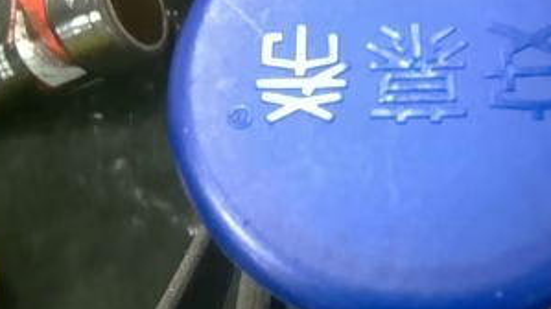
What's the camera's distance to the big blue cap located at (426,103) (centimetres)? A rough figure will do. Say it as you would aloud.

Seven centimetres

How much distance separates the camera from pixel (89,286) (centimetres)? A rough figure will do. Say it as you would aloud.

Twenty-seven centimetres

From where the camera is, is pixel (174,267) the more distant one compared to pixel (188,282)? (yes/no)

Yes

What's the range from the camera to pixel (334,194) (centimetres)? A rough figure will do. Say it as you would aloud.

Seven centimetres

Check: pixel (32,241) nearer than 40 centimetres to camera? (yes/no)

Yes

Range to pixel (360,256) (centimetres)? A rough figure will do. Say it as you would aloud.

Six centimetres

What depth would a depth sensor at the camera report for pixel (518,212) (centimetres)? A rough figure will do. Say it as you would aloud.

Six centimetres

